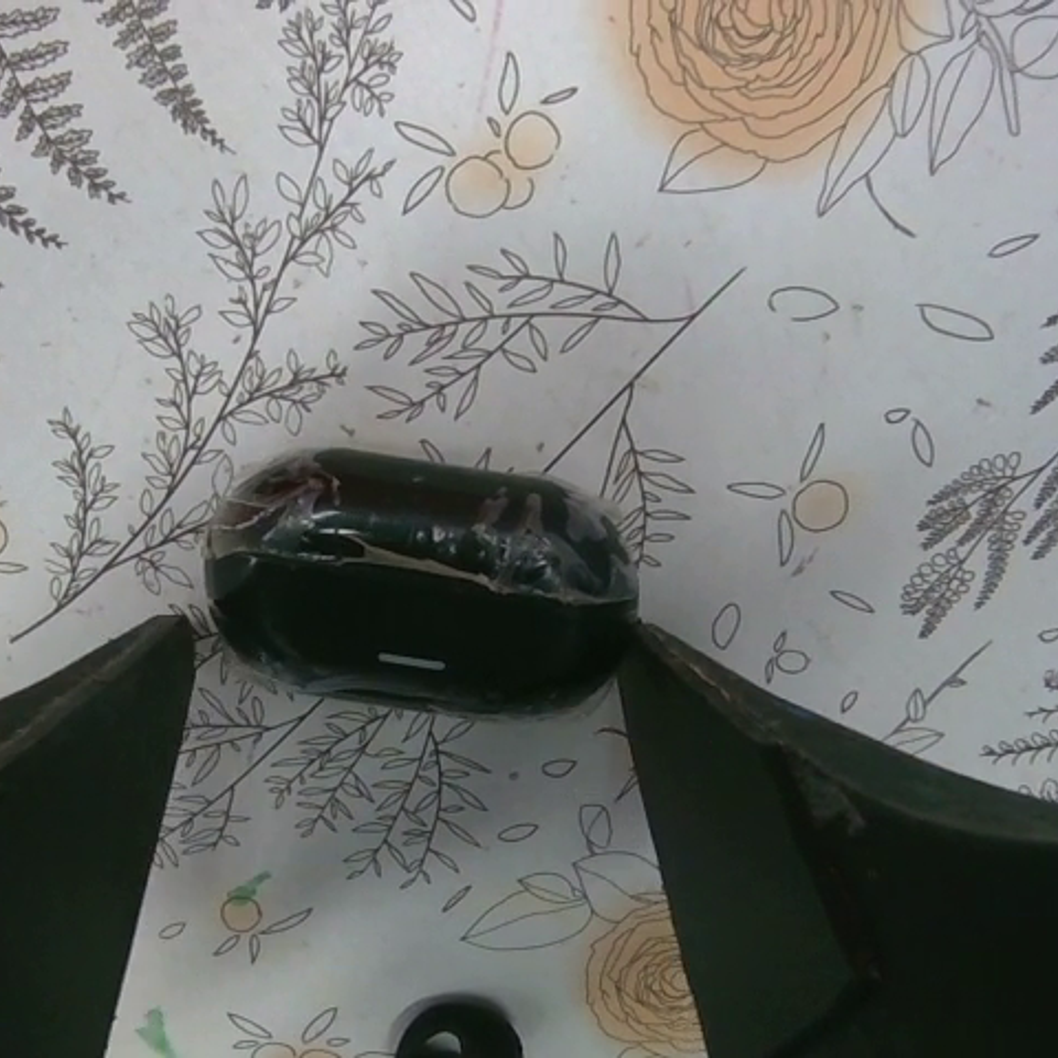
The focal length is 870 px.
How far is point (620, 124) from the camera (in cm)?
13.0
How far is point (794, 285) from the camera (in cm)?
13.6
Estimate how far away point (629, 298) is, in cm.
13.7
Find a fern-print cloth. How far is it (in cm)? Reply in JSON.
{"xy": [785, 285], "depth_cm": 13.6}
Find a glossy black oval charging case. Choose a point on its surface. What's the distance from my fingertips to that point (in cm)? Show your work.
Where the fingertips would meet: pixel (404, 641), depth ≈ 14.9 cm
Glossy black oval charging case: pixel (369, 578), depth ≈ 12.4 cm
Forward = object depth - fingertip depth = 12.4 - 14.9 = -2.5 cm
Right of the fingertips ≈ -0.5 cm
Down from the fingertips ≈ -1.2 cm
Straight-line distance = √(forward² + right² + down²) = √((-2.5)² + (-0.5)² + (-1.2)²) = 2.8 cm
